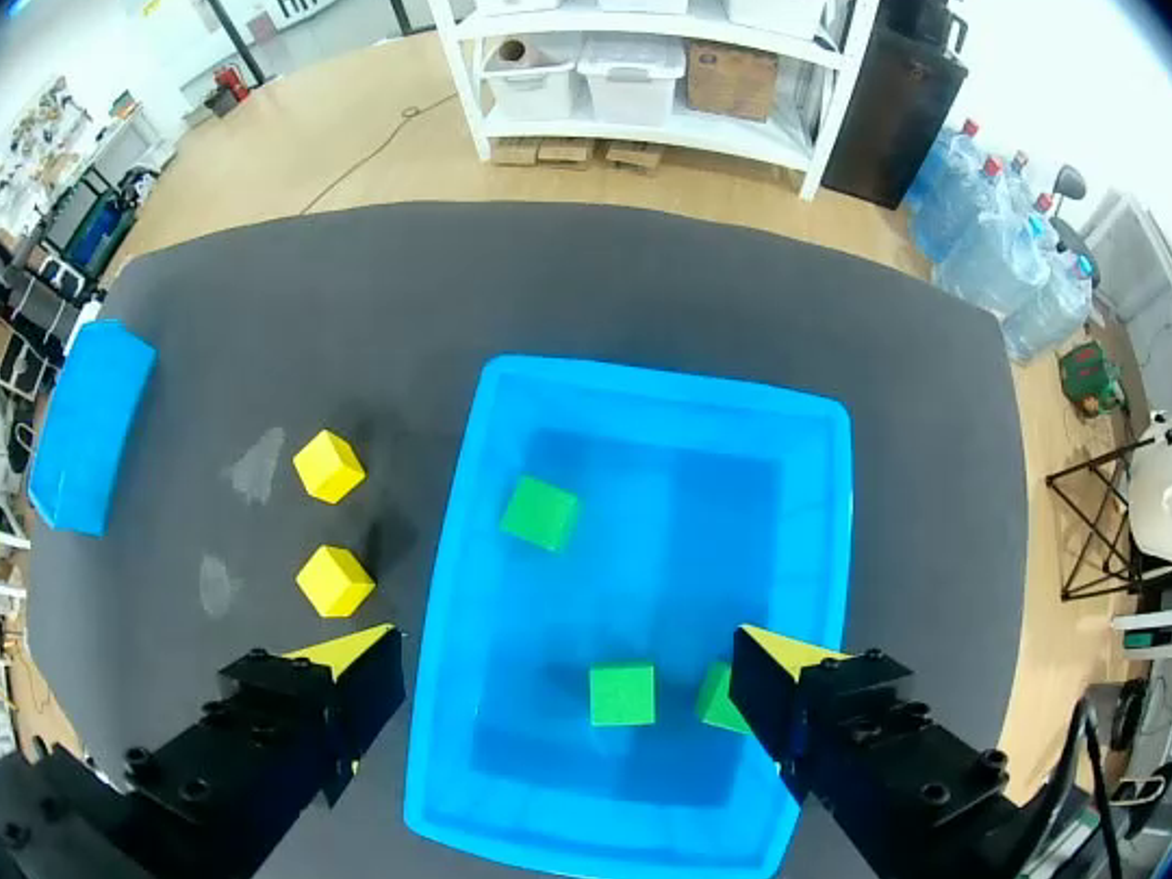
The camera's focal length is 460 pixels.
Of right or left, which half of the picture contains the yellow cube at [330, 467]? left
If this photo is mirrored horizontally, which side of the green cube at [541, 511] will the yellow cube at [330, 467] be on, right or left? right
